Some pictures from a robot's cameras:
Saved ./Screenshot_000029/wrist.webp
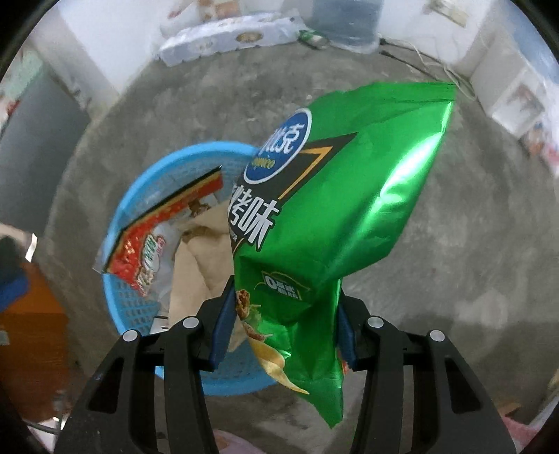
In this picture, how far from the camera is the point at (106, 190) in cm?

55.5 cm

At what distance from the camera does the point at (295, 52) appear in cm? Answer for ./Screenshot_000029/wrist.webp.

57.6 cm

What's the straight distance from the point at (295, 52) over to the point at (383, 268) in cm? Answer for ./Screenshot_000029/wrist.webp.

75.1 cm

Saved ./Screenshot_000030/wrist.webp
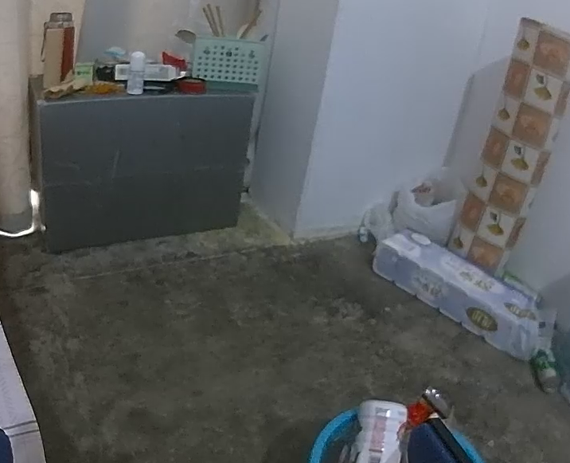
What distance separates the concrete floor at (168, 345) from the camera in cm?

94.5 cm

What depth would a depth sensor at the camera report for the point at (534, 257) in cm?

134.6 cm

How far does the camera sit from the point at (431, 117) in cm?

147.8 cm

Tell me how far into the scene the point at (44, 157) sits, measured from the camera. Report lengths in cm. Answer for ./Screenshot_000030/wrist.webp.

101.5 cm

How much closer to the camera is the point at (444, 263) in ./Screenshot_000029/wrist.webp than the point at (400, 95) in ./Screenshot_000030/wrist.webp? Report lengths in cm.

95.1 cm

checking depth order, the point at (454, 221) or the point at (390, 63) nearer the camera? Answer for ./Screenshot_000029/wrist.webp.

the point at (454, 221)

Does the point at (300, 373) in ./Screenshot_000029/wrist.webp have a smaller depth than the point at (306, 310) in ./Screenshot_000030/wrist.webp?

yes

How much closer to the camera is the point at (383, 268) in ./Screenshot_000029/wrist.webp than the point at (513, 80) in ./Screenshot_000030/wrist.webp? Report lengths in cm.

70.4 cm

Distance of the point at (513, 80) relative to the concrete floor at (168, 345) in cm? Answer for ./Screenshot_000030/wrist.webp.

105.8 cm

